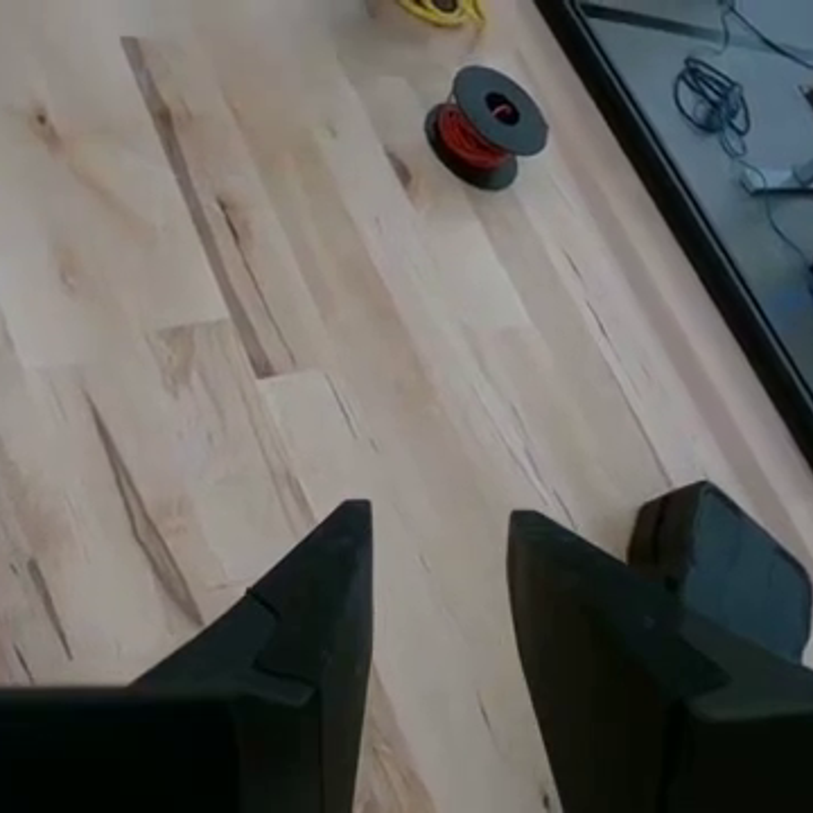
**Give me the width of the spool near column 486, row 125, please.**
roughly 0.069 metres

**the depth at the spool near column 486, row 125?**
About 0.420 metres from the camera.

